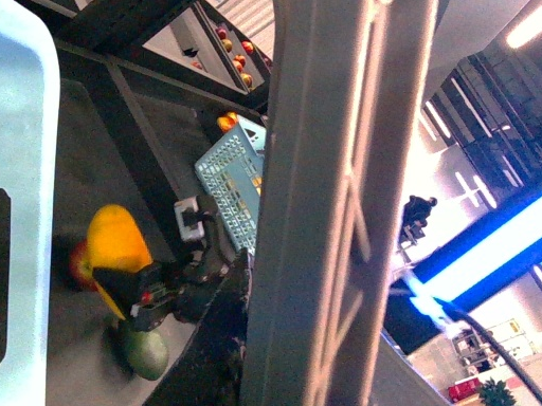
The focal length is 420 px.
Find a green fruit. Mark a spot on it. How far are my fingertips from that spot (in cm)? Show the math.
Where the fingertips would meet: pixel (267, 272), depth ~ 10.2 cm
Green fruit: pixel (145, 351), depth ~ 54.5 cm
Forward = object depth - fingertip depth = 54.5 - 10.2 = 44.3 cm
Right of the fingertips ~ -11.9 cm
Down from the fingertips ~ 19.7 cm
Distance = sqrt(forward**2 + right**2 + down**2) = sqrt(44.3**2 + (-11.9)**2 + 19.7**2) = 49.9 cm
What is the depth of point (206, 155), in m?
1.06
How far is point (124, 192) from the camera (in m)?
0.76
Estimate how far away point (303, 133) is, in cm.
5.5
